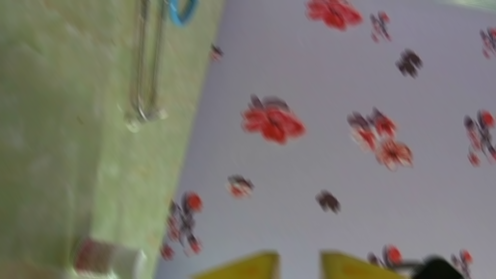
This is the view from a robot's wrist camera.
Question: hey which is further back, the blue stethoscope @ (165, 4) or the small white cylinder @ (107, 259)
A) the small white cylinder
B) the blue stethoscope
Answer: B

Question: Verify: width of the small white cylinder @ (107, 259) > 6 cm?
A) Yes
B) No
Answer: B

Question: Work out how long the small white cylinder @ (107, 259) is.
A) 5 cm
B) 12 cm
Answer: A

